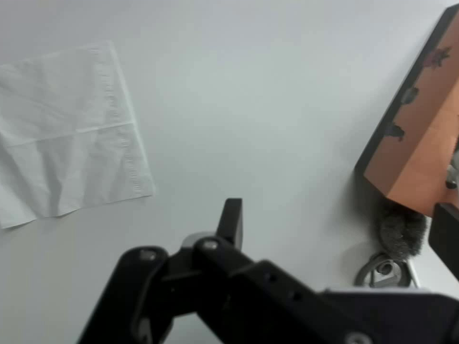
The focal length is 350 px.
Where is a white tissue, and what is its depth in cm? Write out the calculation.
Location: (52, 137)
Endpoints: (35, 59), (70, 211)
Size in pixels = √((70 - 35)² + (211 - 59)²) = 156 px
Actual size ≈ 20.5 cm
Depth = focal length × actual size / size in pixels = 350 × 20.5 / 156 = 46.0 cm
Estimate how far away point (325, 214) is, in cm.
52.7
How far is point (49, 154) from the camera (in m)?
0.471
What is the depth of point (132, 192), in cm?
49.6
